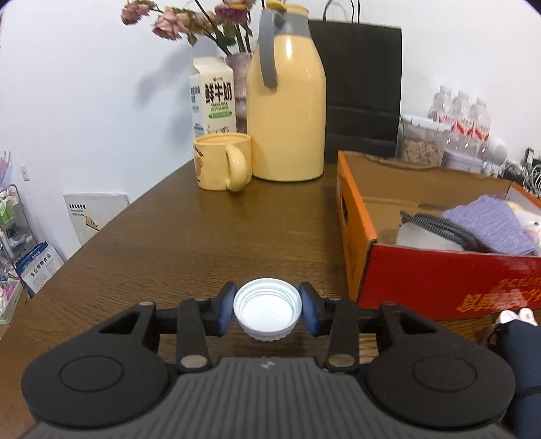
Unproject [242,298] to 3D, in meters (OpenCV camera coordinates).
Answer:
(-0.013, 0.037, 0.126)

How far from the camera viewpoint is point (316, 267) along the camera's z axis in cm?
22.9

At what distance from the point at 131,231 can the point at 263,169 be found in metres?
0.233

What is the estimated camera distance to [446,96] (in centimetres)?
46.3

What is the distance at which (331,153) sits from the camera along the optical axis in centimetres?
51.9

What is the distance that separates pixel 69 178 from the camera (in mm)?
812

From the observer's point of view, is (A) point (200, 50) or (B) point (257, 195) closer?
(B) point (257, 195)

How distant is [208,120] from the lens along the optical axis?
0.454 m

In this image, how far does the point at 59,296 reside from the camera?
182 millimetres

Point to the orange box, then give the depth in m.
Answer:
(440, 280), 0.135 m

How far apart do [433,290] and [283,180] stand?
31.2 cm

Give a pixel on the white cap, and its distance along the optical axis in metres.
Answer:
(268, 309), 0.125 metres

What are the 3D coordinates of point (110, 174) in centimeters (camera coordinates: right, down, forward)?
(-57.1, -18.7, 77.1)

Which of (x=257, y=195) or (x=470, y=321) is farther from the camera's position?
(x=257, y=195)

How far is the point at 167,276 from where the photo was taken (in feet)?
0.718

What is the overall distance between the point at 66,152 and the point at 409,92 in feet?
3.965

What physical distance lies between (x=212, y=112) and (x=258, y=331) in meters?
0.446

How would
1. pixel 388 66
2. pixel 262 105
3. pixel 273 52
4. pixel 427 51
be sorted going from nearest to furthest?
pixel 273 52 < pixel 262 105 < pixel 388 66 < pixel 427 51

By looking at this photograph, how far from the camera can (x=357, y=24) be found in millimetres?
373
